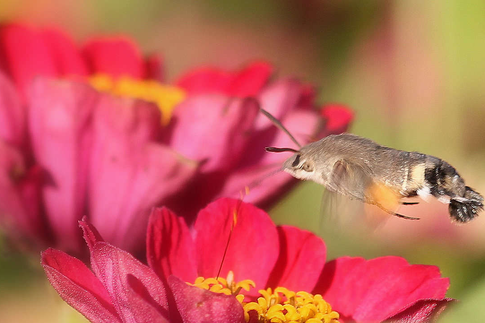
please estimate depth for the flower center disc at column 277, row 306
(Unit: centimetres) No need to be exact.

18 cm.

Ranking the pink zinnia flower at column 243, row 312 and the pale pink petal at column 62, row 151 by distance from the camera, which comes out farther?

The pale pink petal.

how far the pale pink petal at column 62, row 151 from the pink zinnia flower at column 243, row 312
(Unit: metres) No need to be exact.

0.05 m.

